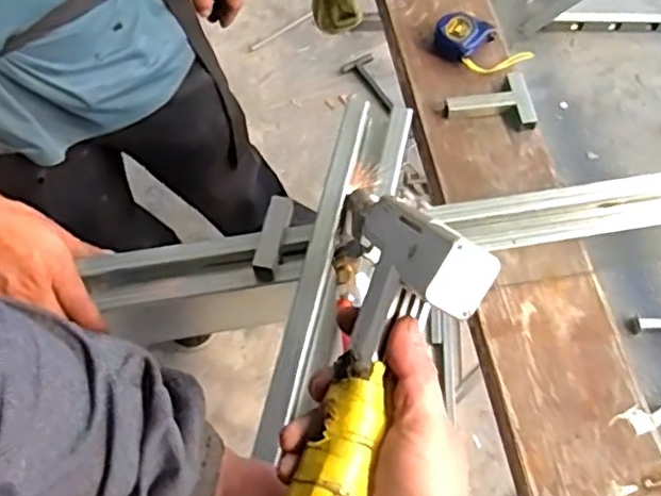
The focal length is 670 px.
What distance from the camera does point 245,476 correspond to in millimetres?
420

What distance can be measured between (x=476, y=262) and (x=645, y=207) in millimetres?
419

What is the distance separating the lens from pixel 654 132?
1.638 meters

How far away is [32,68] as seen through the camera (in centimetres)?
68.0

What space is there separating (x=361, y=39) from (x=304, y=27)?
15.2 cm

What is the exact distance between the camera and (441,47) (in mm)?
884

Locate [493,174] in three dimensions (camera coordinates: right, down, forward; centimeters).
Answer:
(19.8, -9.0, 79.9)

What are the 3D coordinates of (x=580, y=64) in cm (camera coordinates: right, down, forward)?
(65.6, -48.1, 171.1)

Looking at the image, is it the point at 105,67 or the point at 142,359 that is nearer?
the point at 142,359

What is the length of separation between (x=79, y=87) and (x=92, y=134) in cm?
9.1

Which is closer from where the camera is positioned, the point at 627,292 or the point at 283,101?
the point at 627,292

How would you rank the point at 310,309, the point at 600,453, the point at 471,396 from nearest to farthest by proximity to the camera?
the point at 310,309, the point at 600,453, the point at 471,396

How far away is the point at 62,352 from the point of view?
318mm

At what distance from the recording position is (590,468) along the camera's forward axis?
2.133 feet

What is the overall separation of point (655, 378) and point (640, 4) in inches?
41.76

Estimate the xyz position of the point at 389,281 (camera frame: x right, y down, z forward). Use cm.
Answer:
(3.5, 2.0, 39.8)

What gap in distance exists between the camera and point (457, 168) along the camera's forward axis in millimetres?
810

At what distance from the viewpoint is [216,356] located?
4.527 ft

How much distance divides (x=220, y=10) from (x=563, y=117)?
3.317ft

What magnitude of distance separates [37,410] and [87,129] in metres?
0.563

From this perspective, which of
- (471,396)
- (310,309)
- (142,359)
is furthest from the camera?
(471,396)

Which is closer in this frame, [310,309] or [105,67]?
[310,309]

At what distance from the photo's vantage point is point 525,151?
0.818 m
